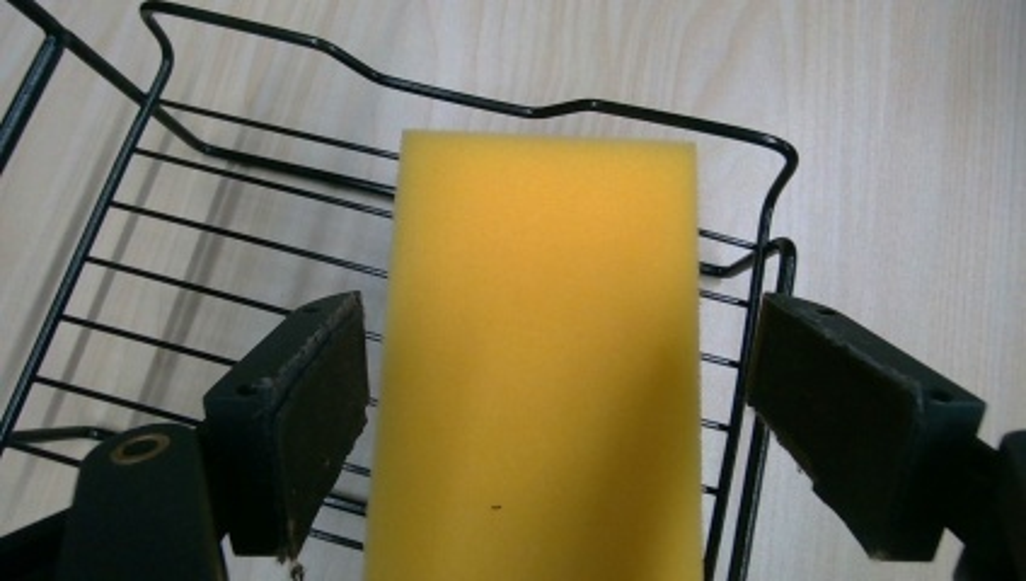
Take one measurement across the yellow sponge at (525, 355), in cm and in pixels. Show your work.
Actual size ≈ 6.7 cm
Edges: (385, 355), (698, 355)
Apparent size = 698 − 385 = 313 px
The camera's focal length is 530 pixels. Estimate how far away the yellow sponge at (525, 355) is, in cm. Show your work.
Distance = focal length × actual size / apparent size = 530 × 6.7 / 313 = 11.3 cm
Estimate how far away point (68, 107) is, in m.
0.194
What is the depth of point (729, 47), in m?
0.204
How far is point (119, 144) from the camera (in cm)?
19.2
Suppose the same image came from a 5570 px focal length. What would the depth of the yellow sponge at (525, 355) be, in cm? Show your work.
Distance = focal length × actual size / apparent size = 5570 × 6.7 / 313 = 119.2 cm
